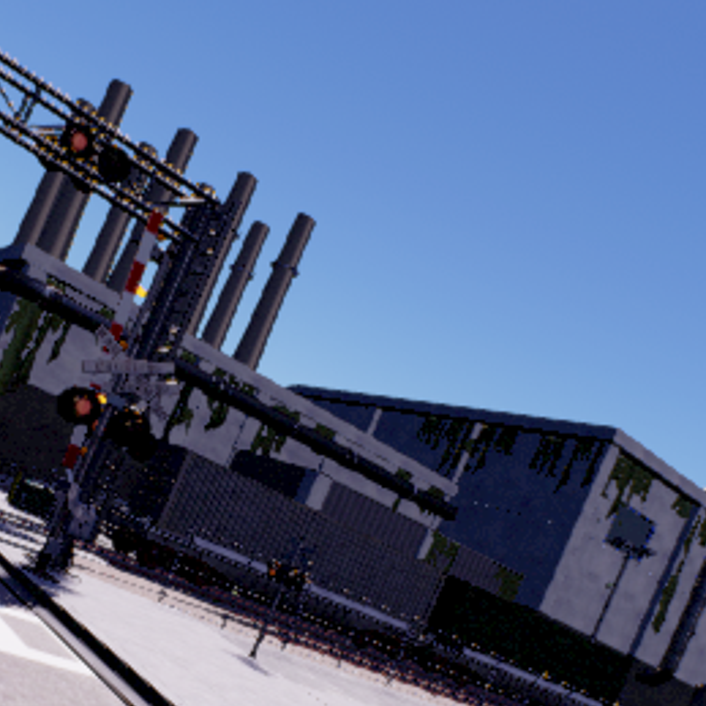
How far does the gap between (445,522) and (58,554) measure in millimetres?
41337

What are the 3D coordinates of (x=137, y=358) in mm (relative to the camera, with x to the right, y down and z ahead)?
(-4753, 201, 18958)

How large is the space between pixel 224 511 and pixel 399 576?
8.10 meters

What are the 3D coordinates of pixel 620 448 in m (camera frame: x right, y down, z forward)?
(14.39, 5.79, 50.84)

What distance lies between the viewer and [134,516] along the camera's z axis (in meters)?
27.1

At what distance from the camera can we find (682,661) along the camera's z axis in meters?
57.9

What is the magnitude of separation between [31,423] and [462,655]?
899 inches

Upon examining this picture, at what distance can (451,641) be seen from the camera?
33737 mm

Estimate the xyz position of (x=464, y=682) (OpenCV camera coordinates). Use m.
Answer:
(4.53, 13.51, 34.58)

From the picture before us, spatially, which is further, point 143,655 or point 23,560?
point 23,560

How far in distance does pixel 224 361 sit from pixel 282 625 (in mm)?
22046

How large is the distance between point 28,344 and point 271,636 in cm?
2342

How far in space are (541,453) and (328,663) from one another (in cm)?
3258

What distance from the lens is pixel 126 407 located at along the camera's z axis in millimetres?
17230

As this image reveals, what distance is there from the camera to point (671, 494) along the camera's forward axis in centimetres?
5531

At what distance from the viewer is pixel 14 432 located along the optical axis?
132 ft

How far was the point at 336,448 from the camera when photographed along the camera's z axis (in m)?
50.3

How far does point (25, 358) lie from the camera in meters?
40.6

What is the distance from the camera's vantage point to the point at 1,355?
3944 cm
